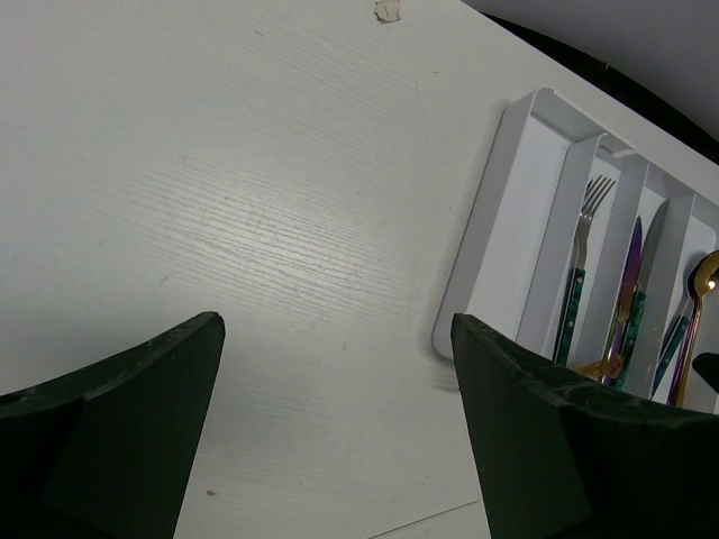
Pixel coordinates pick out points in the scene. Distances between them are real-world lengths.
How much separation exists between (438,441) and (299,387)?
0.145 m

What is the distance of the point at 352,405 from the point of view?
1.245 ft

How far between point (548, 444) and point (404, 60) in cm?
40.0

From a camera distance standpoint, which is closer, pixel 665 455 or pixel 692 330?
pixel 665 455

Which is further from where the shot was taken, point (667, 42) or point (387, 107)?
point (667, 42)

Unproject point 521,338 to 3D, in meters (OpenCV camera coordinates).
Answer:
(0.168, 0.064, 0.433)

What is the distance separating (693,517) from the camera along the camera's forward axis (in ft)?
0.161

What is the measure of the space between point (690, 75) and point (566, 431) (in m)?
0.587

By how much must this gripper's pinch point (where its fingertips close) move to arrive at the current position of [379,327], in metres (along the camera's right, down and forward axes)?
(0.030, 0.030, 0.241)

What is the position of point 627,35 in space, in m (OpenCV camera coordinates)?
(0.282, -0.243, 0.444)

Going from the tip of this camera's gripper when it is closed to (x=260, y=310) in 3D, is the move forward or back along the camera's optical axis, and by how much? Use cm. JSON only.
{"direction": "forward", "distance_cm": 20.5}

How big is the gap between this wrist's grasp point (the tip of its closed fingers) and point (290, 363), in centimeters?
22.5

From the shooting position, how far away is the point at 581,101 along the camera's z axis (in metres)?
0.477

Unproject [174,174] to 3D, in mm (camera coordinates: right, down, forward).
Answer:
(-135, -76, 335)

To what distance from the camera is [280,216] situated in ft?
1.188

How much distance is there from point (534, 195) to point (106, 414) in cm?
44.8

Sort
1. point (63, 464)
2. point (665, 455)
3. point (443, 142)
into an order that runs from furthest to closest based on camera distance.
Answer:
point (443, 142), point (63, 464), point (665, 455)

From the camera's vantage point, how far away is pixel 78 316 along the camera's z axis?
31.1cm

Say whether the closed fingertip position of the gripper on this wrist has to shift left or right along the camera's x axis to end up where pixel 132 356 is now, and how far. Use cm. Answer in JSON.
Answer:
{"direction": "left", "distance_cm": 4.6}

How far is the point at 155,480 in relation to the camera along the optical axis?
0.102 meters

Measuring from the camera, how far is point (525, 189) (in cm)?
44.6

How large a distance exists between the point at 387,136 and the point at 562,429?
1.176 feet

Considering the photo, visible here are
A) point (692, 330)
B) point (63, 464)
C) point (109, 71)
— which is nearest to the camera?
point (63, 464)

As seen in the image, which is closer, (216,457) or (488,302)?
(216,457)

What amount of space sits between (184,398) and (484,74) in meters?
0.431

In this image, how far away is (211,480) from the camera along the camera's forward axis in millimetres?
339

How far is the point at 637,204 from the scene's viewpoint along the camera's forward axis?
0.459 metres
